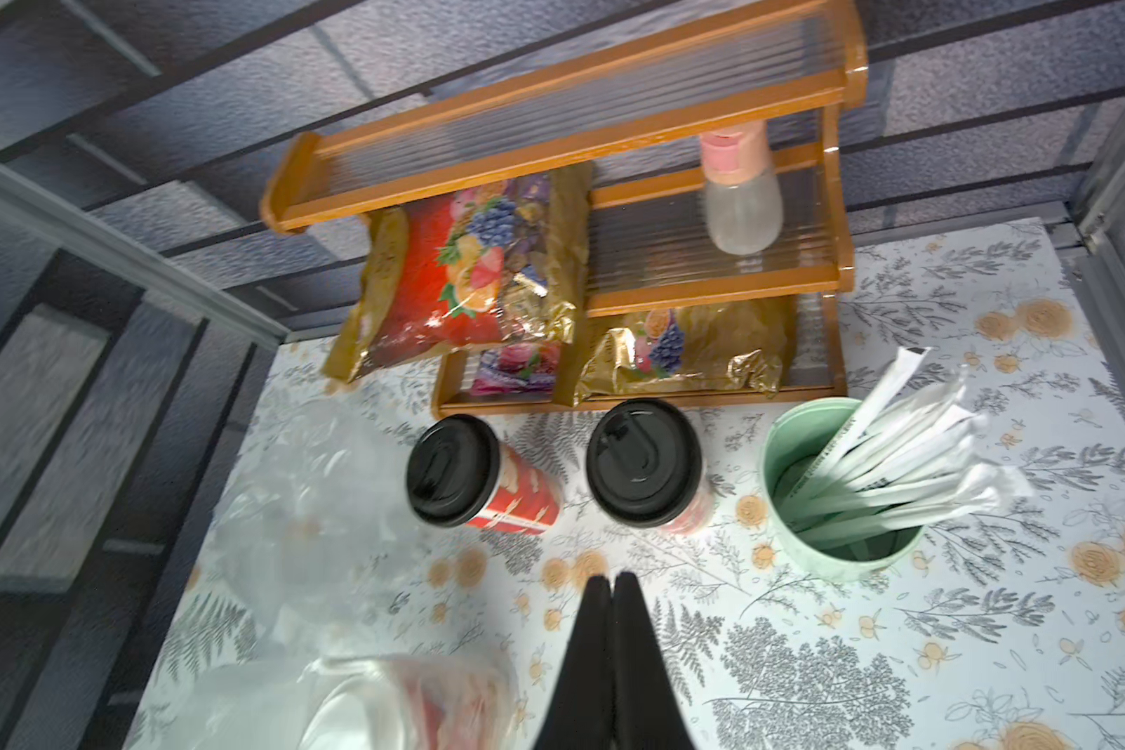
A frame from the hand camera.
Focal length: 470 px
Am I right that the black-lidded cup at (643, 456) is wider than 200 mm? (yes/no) No
